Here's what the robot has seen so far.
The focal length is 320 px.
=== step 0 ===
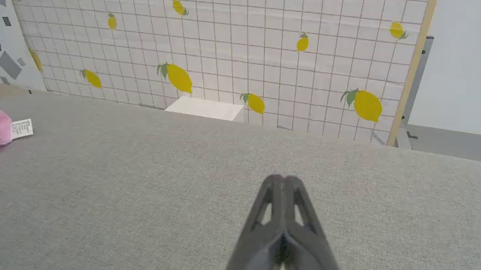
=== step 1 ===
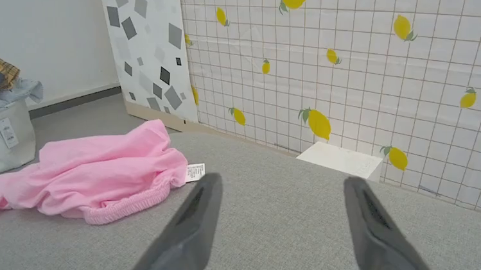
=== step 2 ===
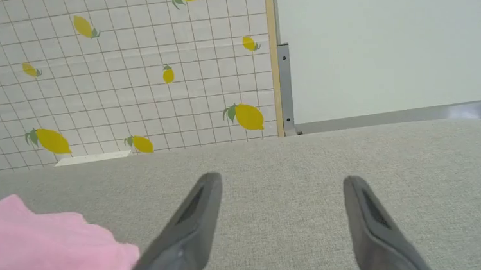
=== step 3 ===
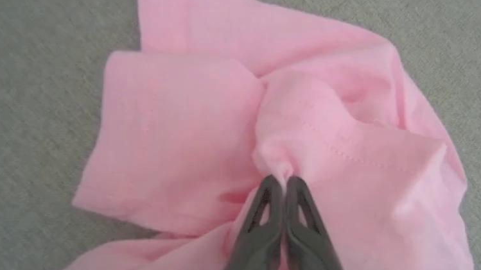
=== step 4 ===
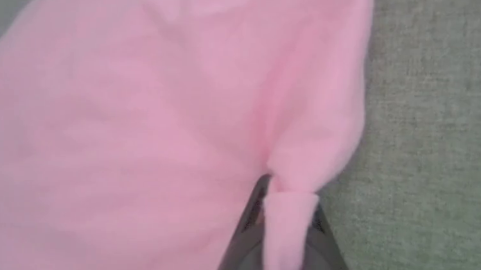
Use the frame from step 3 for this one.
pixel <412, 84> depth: 15.1 centimeters
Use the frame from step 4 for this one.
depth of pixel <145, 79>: 15.3 centimeters
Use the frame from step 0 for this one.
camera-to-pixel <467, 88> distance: 91.4 centimeters
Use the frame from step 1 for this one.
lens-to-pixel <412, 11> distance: 72.0 centimeters
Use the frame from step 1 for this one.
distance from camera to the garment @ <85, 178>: 37.1 centimeters
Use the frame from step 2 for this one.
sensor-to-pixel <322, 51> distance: 104.6 centimeters
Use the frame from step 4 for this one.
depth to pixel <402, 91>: 9.5 centimeters
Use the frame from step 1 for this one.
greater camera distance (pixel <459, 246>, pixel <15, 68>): pixel <15, 68>
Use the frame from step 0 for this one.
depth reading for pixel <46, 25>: 111.8 centimeters
